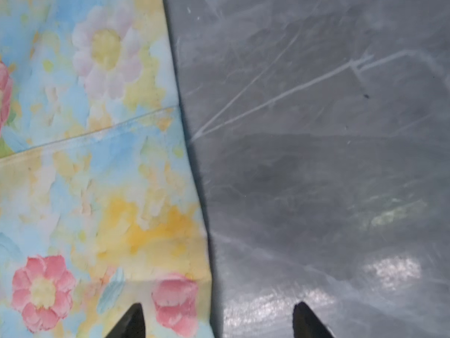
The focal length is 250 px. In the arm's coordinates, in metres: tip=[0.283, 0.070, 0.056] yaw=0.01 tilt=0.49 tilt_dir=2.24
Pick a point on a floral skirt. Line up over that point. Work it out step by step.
Floral skirt: at (37, 224)
Where the gripper would land: (240, 264)
Offset right in the image ≈ -0.137 m
Offset up in the image ≈ 0.011 m
Image right, in the arm's axes = (cos(yaw), sin(yaw)) = (cos(0.01), sin(0.01)) = (1.000, 0.010)
Image up, in the arm's axes = (-sin(yaw), cos(yaw)) = (-0.010, 1.000)
Move = offset right * image right + offset up * image up = -0.137 * (1.000, 0.010) + 0.011 * (-0.010, 1.000) = (-0.137, 0.010) m
Target = tip + move = (0.283, 0.070) + (-0.137, 0.010) = (0.146, 0.080) m
Length of the move = sqrt((-0.137)^2 + 0.010^2) = 0.137 m
Lined up before the move (within 0.02 m)? 0.137 >= 0.02, so no
